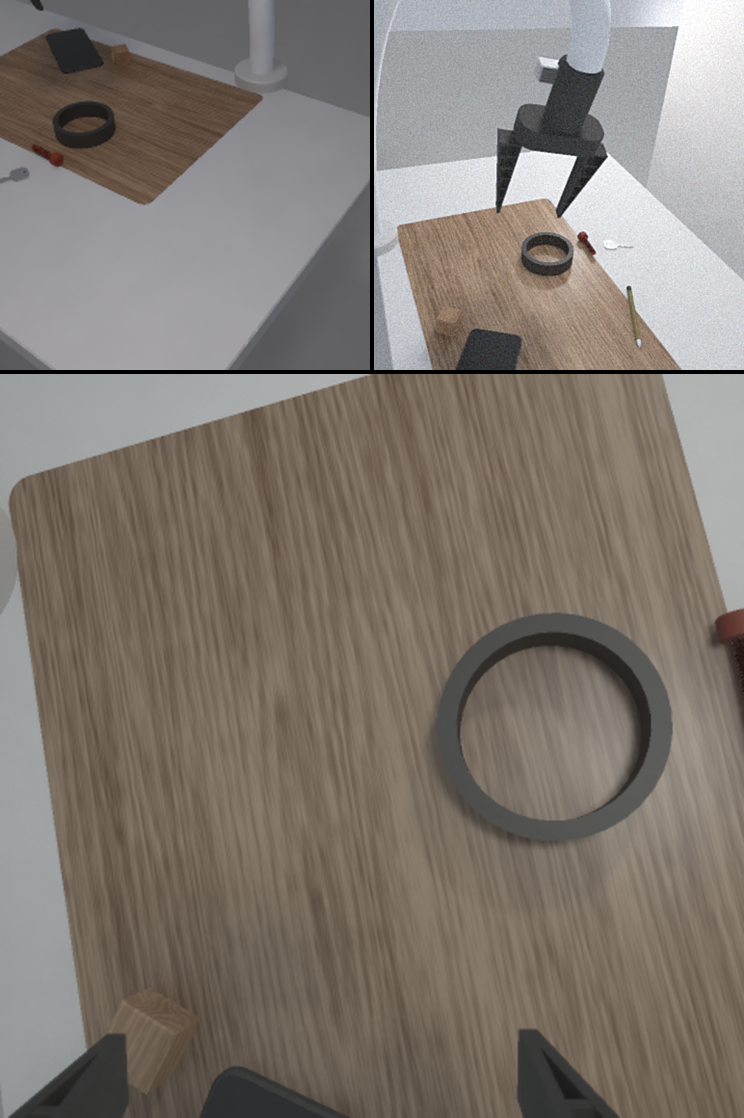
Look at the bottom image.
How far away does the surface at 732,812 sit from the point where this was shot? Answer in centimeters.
31.5 cm
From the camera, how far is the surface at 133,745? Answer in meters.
0.365 m
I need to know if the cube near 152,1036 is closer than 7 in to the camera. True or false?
false
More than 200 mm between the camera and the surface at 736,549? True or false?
true
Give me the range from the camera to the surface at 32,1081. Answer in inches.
14.1 in
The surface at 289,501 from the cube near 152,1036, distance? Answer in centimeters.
24.4 cm
